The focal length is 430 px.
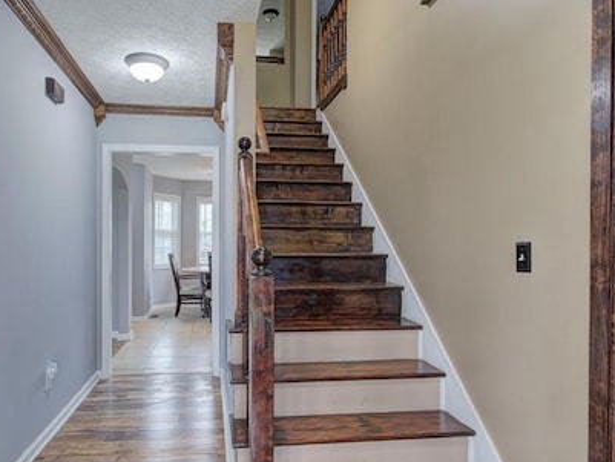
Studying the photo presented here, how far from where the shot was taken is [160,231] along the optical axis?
828 centimetres

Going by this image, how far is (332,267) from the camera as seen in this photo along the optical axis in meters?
2.74

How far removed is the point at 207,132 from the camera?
4.06 meters

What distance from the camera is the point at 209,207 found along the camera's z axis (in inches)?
366

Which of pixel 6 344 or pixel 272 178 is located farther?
pixel 272 178

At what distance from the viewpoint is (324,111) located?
169 inches

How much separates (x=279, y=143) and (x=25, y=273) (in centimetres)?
235

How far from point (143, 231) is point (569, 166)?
6490mm

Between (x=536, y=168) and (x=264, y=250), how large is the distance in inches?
39.2

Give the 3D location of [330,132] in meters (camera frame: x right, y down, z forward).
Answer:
(0.18, -0.88, 4.03)

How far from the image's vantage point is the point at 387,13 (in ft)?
9.49

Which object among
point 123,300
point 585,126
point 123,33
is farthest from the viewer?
point 123,300

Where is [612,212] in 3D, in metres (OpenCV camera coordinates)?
(0.85, -0.05, 1.35)

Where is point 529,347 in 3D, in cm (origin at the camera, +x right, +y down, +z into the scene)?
(78, 42, 165)

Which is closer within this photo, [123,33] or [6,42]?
[6,42]

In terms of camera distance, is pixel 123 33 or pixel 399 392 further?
pixel 123 33

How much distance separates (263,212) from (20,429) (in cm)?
195

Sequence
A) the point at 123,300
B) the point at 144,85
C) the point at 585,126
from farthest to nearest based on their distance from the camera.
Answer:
the point at 123,300
the point at 144,85
the point at 585,126

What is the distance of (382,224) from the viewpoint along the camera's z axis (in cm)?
292

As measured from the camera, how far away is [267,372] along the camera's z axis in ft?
4.97

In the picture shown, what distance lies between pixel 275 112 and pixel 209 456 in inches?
122

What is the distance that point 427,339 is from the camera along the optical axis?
2308 millimetres

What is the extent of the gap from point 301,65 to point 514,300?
4.13m
